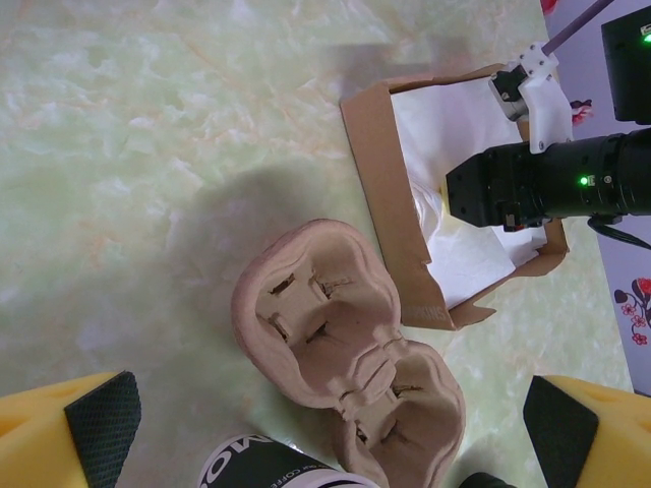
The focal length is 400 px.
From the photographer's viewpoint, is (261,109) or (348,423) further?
(261,109)

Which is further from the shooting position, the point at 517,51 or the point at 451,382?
the point at 517,51

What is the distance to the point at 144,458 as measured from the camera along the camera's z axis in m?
0.240

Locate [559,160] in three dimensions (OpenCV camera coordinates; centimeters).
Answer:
(16.7, -6.0, 28.3)

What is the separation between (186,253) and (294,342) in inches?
3.77

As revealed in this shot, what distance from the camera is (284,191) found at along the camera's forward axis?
306mm

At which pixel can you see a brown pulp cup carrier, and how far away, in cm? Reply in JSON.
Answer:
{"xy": [341, 346], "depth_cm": 27.6}

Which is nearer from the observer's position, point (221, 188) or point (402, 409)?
point (221, 188)

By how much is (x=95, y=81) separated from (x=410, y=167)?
24.4 centimetres

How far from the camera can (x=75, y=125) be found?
0.234m

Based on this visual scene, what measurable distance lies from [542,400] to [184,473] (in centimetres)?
24.2

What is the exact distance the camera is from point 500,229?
41.5cm

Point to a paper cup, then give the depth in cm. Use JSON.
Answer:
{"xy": [259, 466], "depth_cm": 21.6}

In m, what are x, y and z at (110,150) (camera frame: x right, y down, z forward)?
(-0.132, -0.057, 0.243)

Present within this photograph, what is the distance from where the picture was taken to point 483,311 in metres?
0.344

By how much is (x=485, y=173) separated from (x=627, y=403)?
0.899 feet

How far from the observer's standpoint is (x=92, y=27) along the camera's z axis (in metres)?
0.243

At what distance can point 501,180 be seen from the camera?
0.302 meters

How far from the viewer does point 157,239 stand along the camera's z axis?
0.254 meters
